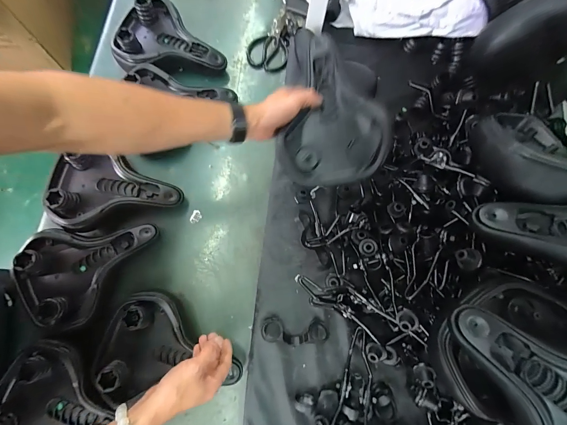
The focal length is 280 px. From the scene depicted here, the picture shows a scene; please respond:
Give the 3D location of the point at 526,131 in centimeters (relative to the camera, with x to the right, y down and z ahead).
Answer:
(39.5, -13.1, 44.9)

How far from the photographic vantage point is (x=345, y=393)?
1.627 feet

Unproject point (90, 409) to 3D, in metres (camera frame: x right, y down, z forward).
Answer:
(-0.316, 0.323, 0.452)

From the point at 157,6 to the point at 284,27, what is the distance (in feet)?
0.992

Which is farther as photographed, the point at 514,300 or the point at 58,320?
the point at 58,320

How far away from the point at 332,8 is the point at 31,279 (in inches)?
34.02

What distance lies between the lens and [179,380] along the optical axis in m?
0.362

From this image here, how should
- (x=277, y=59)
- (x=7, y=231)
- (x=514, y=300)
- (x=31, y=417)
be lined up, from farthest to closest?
1. (x=7, y=231)
2. (x=277, y=59)
3. (x=31, y=417)
4. (x=514, y=300)

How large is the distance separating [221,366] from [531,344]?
1.270ft

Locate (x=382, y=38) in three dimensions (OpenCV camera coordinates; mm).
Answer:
(245, -429, 683)

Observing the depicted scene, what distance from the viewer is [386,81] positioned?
747 millimetres

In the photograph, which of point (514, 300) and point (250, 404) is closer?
point (514, 300)

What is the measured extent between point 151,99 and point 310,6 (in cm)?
50.2

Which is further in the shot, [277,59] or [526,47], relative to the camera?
[277,59]

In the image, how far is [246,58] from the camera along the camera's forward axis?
2.263ft

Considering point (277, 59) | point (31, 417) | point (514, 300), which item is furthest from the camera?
point (277, 59)

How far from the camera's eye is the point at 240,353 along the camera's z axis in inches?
21.26

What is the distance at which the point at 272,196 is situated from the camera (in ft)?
1.980

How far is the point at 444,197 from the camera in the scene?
48.8 centimetres

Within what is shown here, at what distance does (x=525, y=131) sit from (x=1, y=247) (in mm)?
1909

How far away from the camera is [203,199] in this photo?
65.4 cm

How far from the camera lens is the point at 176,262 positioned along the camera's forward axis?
1.929 ft

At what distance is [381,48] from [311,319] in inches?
26.59
